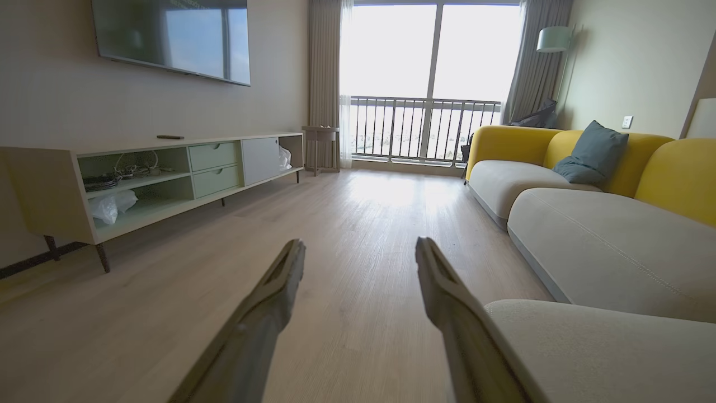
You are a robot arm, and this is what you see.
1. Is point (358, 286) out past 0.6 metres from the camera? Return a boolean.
true
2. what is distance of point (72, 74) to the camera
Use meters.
About 1.10 metres.
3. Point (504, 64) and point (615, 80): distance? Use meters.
~1.32 metres
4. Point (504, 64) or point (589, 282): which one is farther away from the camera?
Point (504, 64) is further away.
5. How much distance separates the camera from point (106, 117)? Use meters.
I'd estimate 1.25 metres.
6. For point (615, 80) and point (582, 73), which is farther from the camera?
Point (582, 73) is more distant.
